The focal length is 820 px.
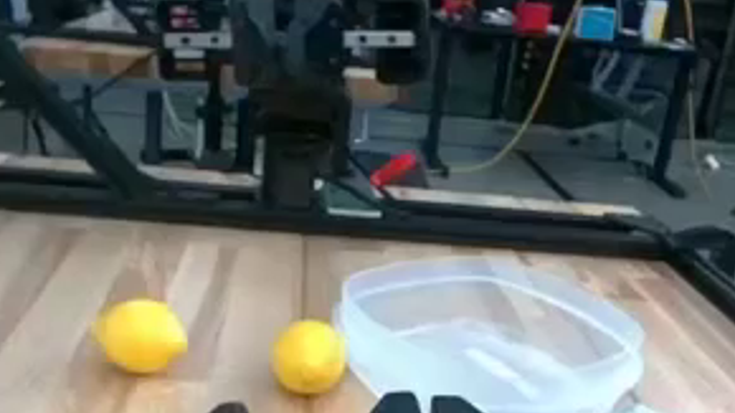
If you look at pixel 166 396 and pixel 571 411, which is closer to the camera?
pixel 571 411

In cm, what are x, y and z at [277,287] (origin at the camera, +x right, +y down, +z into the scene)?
(-6.9, 6.3, 62.8)

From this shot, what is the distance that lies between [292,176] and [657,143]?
179.74 inches

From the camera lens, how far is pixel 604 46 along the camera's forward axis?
4.42m

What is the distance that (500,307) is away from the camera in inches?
23.61

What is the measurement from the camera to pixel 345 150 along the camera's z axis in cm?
76.9

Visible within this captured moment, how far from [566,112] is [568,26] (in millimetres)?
671

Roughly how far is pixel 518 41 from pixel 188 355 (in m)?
4.22

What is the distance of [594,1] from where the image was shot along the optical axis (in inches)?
184.72

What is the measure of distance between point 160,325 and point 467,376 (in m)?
0.19

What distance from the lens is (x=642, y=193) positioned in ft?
14.50

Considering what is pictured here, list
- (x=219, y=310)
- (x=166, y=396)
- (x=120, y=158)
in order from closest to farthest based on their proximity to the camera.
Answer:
(x=166, y=396)
(x=219, y=310)
(x=120, y=158)

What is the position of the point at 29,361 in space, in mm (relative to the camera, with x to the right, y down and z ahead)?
(-201, 92, 481)

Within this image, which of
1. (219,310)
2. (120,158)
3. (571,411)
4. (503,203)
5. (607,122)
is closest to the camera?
(571,411)

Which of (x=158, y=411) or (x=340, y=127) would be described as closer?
(x=158, y=411)

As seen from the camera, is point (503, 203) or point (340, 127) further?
point (503, 203)

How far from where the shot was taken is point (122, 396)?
45.5 centimetres

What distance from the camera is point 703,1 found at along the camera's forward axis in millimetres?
4736

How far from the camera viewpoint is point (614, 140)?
16.563 feet

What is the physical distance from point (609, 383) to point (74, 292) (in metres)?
0.37

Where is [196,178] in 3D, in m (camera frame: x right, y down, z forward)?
(-0.168, -0.026, 0.821)

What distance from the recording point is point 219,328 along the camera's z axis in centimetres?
55.0

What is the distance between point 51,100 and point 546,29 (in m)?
3.86
